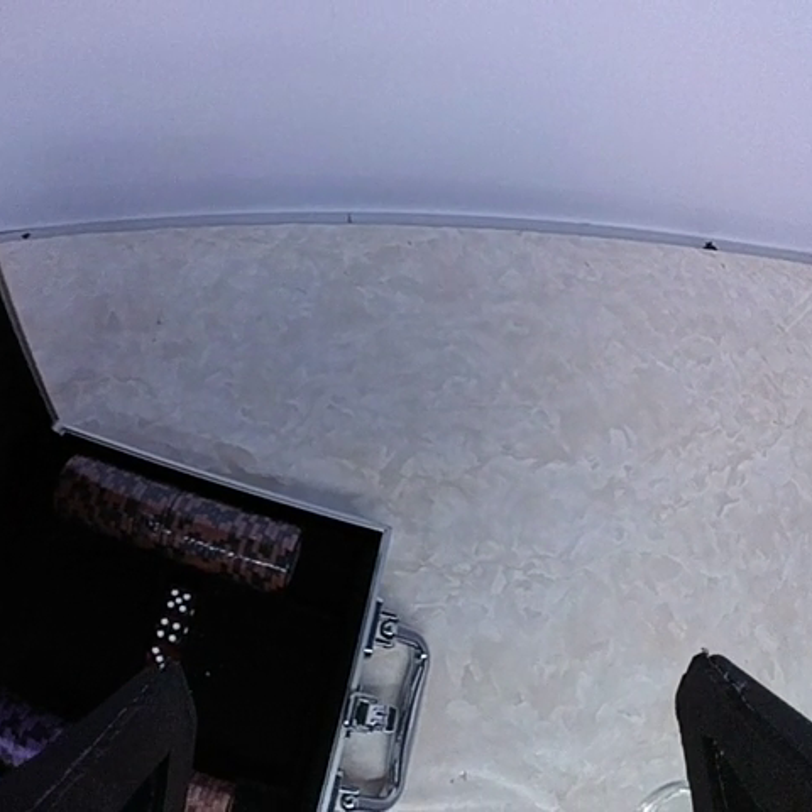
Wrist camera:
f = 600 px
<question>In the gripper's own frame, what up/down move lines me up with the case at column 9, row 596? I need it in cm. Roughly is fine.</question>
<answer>Down 12 centimetres.</answer>
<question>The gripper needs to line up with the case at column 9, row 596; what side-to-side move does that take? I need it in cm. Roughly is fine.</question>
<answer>Left 22 centimetres.</answer>
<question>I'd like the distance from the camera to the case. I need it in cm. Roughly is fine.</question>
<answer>About 26 centimetres.</answer>
